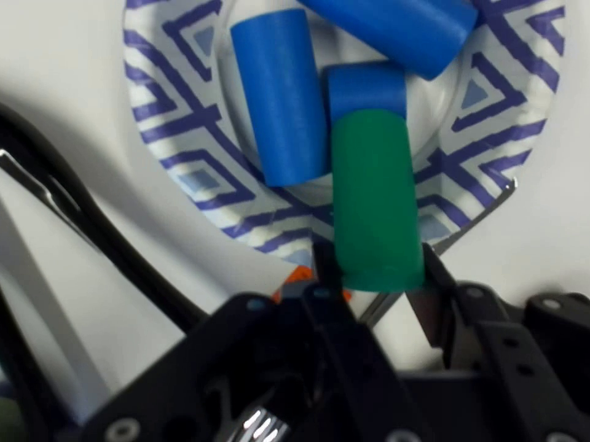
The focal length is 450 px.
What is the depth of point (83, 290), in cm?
20.9
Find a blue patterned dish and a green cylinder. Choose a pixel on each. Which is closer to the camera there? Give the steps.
Blue patterned dish: at (469, 158), depth: about 17.4 cm
Green cylinder: at (375, 210), depth: about 15.0 cm
Depths: 15.0 < 17.4
Answer: green cylinder
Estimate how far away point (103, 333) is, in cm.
21.2
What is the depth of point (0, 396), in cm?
21.4
